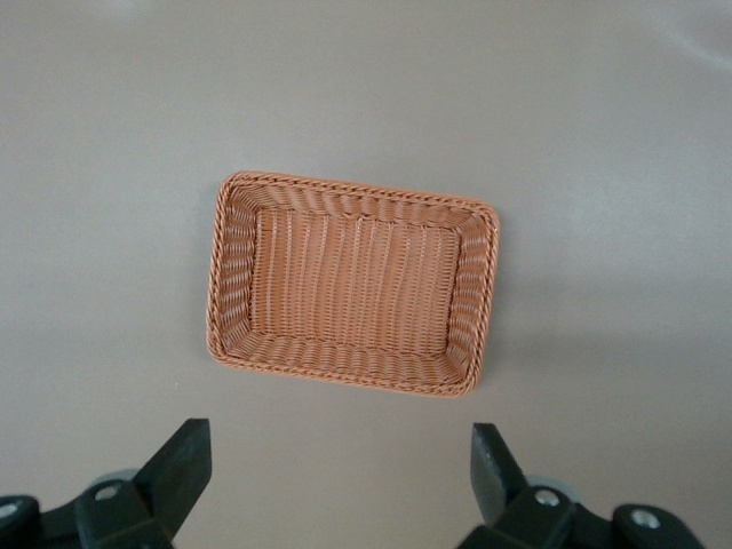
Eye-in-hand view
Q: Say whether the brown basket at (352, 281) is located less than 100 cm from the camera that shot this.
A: yes
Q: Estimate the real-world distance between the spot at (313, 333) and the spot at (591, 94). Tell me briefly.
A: About 48.0 cm apart.
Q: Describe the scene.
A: An empty, orange-brown woven basket sits slightly tilted on a plain, light grey surface. Two black gripper fingers with visible silver screws reach in from the bottom corners. Nothing else is on the surface.
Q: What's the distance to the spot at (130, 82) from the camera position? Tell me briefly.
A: Depth: 58.7 cm.
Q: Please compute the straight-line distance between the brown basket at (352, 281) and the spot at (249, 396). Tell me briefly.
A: 21.7 cm or so.
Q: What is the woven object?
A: It is a rectangular basket.
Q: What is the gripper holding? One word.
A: Nothing
